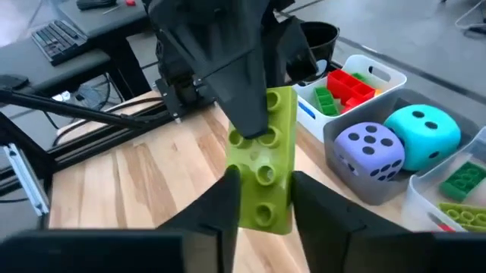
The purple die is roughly 3.9 inches across.
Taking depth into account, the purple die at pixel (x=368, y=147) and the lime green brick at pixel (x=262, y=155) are 12.5 inches apart.
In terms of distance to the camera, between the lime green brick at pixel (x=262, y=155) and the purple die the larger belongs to the purple die.
